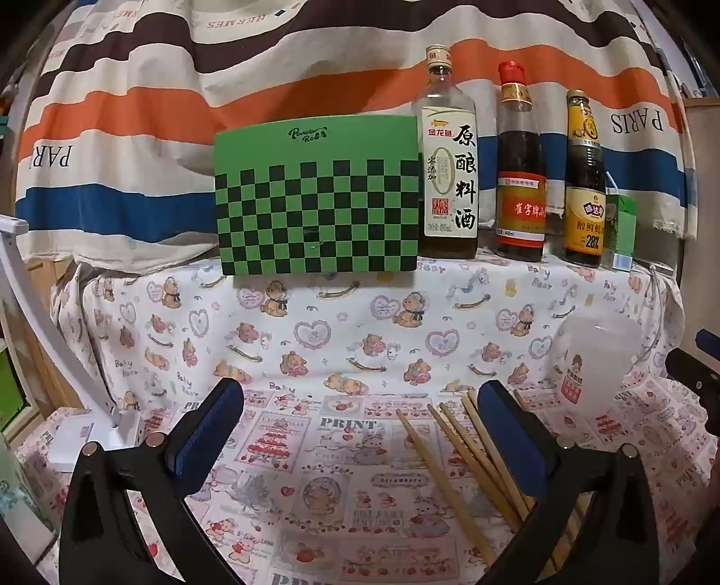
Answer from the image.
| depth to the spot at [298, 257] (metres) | 0.225 |
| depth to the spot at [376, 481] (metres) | 0.181 |
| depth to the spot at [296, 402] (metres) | 0.279 |
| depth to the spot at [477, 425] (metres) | 0.234 |
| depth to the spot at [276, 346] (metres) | 0.274 |
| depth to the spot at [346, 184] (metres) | 0.204 |
